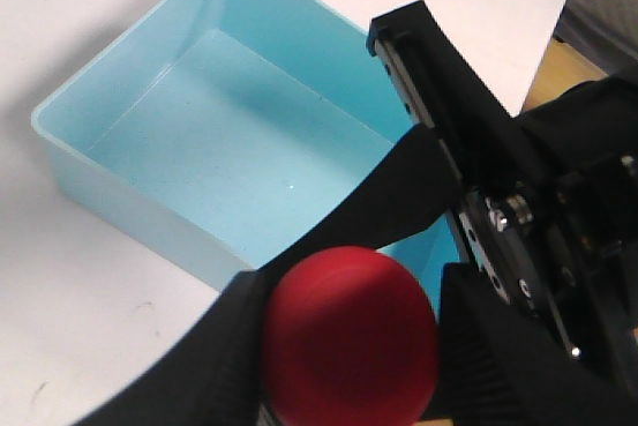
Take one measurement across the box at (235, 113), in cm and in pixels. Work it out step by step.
Real size ≈ 24.8 cm
Endpoints: (111, 222), (343, 20)
Size in pixels = √((343 - 111)² + (222 - 20)²) = 308 px
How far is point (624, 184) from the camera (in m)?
0.144
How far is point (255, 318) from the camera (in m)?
0.098
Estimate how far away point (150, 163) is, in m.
0.463
